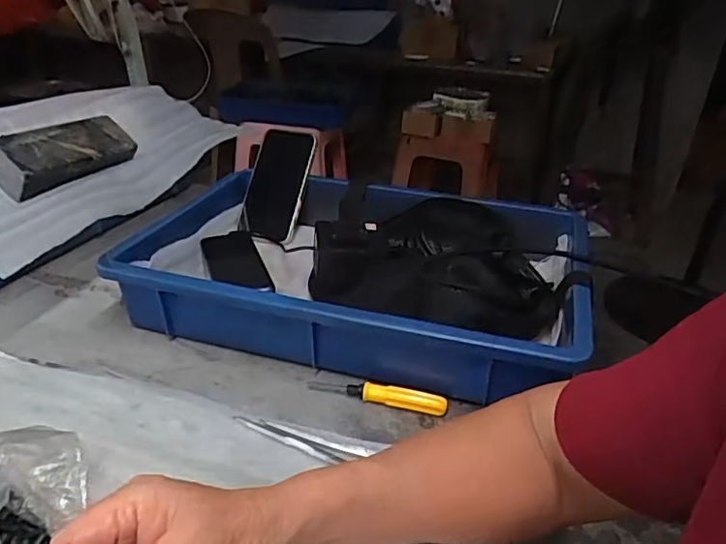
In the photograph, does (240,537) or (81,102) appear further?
(81,102)

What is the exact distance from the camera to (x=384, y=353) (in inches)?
18.34

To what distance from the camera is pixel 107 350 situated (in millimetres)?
528

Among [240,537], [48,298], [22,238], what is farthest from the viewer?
[48,298]

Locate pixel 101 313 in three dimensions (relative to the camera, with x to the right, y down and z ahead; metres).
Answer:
(-0.268, 0.042, 0.584)

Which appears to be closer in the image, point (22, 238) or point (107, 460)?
point (107, 460)

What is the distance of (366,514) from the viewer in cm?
31.2

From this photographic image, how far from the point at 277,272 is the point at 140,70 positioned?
5.543 ft

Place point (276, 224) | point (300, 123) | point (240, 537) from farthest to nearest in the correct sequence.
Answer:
1. point (300, 123)
2. point (276, 224)
3. point (240, 537)

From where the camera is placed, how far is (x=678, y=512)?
0.31 meters

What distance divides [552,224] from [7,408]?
0.54 meters

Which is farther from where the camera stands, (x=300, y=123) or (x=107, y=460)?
(x=300, y=123)

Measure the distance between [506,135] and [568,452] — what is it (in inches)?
63.57

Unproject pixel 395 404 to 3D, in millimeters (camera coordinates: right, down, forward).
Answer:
(27, 109, 470)

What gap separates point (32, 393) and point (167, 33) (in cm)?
199.6

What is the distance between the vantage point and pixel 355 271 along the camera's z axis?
0.58 metres

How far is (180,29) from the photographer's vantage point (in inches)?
83.20

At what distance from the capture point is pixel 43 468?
14.27 inches

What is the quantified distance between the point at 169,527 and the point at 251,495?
0.145 feet

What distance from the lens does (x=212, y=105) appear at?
2.18m

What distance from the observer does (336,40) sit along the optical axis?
198.8cm

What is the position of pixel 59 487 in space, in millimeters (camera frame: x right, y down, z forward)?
(-193, 137, 361)

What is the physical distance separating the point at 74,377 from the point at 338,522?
0.29 meters
